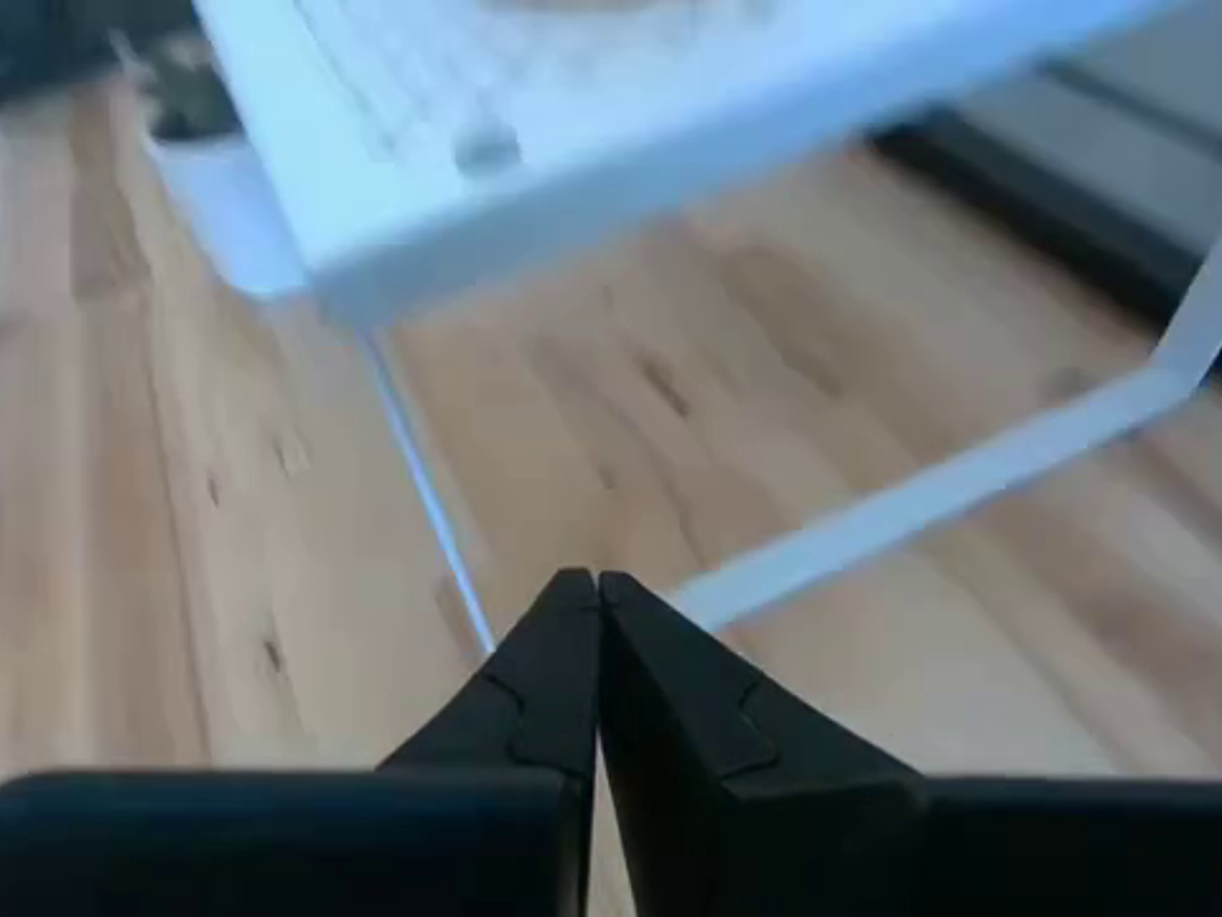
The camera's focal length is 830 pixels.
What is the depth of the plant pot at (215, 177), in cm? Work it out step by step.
Real size ~ 7.3 cm
Edges: (196, 140), (271, 299)
Apparent size = sqrt((271 - 196)**2 + (299 - 140)**2) = 176 px
Depth = focal length * real size / apparent size = 830 * 7.3 / 176 = 34.4 cm
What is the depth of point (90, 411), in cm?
33.8
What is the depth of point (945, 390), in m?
0.270
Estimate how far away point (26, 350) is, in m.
0.374
